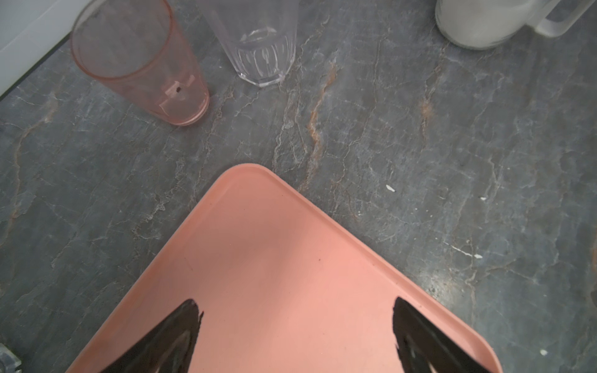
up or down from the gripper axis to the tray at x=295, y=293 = Down.
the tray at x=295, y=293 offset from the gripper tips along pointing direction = 61 mm.
